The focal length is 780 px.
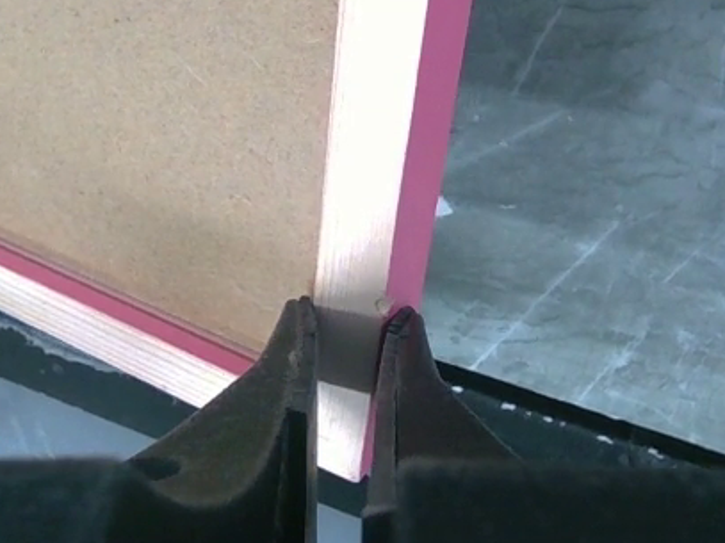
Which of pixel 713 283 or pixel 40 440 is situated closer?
pixel 713 283

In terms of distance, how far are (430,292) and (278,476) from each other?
217 mm

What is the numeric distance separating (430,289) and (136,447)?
234mm

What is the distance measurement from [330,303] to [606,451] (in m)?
0.20

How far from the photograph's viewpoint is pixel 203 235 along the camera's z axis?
17.0 cm

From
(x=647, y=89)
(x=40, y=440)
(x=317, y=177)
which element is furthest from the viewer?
(x=40, y=440)

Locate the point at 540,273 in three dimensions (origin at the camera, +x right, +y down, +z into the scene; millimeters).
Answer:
(60, 0, 259)

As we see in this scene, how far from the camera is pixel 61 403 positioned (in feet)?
1.45

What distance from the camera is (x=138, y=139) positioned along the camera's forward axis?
0.537ft

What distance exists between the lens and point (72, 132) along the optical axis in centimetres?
17.2

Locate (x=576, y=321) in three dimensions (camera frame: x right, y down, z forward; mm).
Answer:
(74, 17, 266)

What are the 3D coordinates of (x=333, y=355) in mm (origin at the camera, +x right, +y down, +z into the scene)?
(-4, 12, 113)

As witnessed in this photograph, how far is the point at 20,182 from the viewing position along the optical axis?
7.49 inches

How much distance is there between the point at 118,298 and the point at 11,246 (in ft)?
0.12

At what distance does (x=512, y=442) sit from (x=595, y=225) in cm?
11.5

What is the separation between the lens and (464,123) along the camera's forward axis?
9.22 inches

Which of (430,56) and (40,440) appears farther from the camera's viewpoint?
(40,440)

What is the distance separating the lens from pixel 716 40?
190 mm

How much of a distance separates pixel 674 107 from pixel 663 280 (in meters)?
0.06

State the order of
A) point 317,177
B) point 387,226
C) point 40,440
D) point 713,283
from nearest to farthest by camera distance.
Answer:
1. point 387,226
2. point 317,177
3. point 713,283
4. point 40,440

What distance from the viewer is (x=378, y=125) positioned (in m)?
0.12

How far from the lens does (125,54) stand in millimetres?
153

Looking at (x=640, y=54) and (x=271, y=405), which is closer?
(x=271, y=405)
